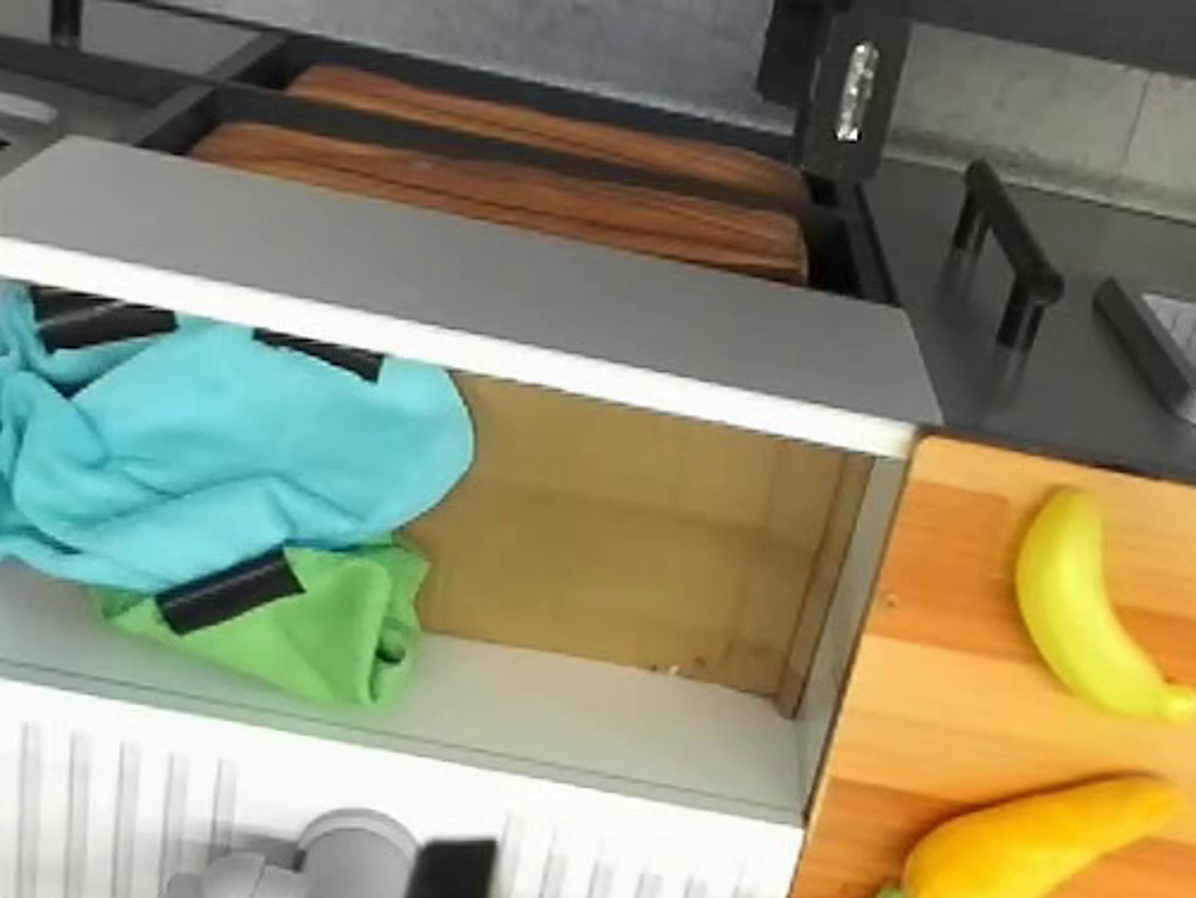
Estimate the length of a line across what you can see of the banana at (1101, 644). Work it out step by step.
Physical size ≈ 9.0 cm
Opposite edges: (1031, 511), (1141, 720)
Apparent size = √((1141 − 1031)² + (720 − 511)²) = 236 px
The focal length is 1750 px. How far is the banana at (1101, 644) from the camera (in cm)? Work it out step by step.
Distance from the camera = focal length × physical size ÷ apparent size = 1750 × 9.0 ÷ 236 = 66.7 cm
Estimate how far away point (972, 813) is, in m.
0.68
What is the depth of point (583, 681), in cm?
76.4
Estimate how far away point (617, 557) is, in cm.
75.6
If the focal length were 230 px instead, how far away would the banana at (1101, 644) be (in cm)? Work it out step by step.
Distance from the camera = focal length × physical size ÷ apparent size = 230 × 9.0 ÷ 236 = 8.8 cm
